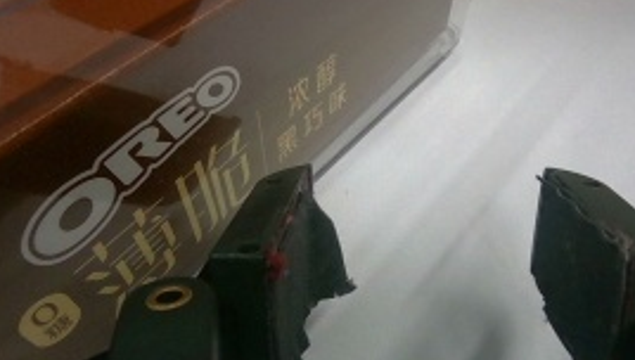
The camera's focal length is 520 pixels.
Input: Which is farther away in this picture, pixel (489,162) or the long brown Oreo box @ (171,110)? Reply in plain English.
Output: My answer is pixel (489,162).
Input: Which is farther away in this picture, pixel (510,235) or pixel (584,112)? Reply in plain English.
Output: My answer is pixel (584,112).
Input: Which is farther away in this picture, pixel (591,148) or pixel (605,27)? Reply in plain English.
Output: My answer is pixel (605,27).
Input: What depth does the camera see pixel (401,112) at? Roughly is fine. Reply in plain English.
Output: I'd estimate 6 inches.
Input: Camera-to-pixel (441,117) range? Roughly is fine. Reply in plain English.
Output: I'd estimate 6 inches.
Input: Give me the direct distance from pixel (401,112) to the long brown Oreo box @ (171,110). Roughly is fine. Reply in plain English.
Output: Roughly 3 inches.
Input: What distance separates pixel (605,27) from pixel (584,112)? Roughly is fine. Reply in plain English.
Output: Close to 2 inches.
